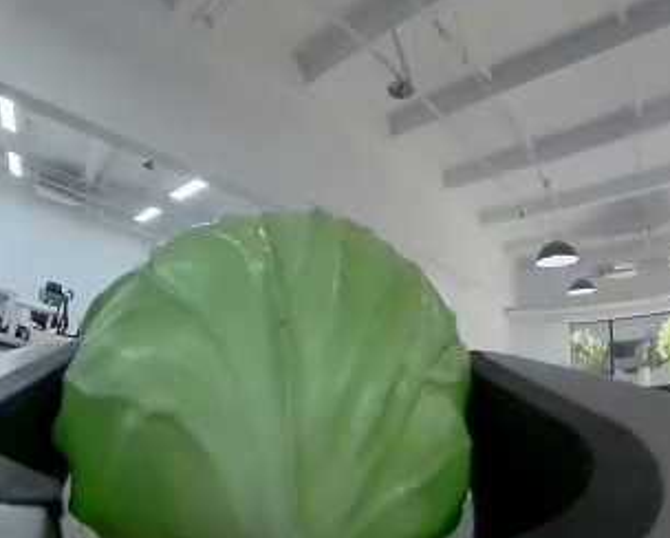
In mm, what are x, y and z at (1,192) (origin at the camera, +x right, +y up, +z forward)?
(-6415, 1141, 4379)

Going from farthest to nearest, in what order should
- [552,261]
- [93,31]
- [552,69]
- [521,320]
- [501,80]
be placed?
1. [521,320]
2. [552,261]
3. [501,80]
4. [552,69]
5. [93,31]

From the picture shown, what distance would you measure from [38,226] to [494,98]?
7801 mm

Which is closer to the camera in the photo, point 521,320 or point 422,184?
point 422,184

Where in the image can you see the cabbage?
(265, 402)

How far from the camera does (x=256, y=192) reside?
256.3 cm

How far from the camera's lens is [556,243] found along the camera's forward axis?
3.669 meters

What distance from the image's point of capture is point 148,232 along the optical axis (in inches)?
261.44

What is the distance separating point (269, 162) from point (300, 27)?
1250 millimetres

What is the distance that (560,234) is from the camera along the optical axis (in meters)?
5.869

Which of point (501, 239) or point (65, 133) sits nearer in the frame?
point (65, 133)

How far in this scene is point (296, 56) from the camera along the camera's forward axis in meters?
2.770

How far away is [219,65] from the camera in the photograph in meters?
2.257

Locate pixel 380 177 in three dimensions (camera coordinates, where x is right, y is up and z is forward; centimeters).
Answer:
(55.4, 106.1, 385.1)

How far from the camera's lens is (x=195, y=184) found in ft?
12.989

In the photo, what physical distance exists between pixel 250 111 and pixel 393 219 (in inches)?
86.06

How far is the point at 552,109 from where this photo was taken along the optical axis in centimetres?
335.2

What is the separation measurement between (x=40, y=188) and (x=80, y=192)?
2.686 ft
